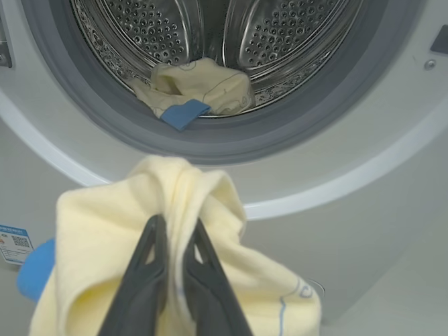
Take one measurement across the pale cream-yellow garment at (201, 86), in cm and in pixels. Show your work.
Physical size ≈ 14.6 cm
Edge pixels: (132, 88), (251, 85)
Size in the image = √((251 - 132)² + (88 - 85)²) = 119 px
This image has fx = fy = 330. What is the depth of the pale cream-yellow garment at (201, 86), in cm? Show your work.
Depth = focal length · physical size / size in the image = 330 · 14.6 / 119 = 40.5 cm
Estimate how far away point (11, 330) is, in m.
0.515
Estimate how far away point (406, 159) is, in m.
0.329
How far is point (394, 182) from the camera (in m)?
0.349
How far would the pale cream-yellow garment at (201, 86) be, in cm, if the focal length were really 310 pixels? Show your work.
Depth = focal length · physical size / size in the image = 310 · 14.6 / 119 = 38.0 cm
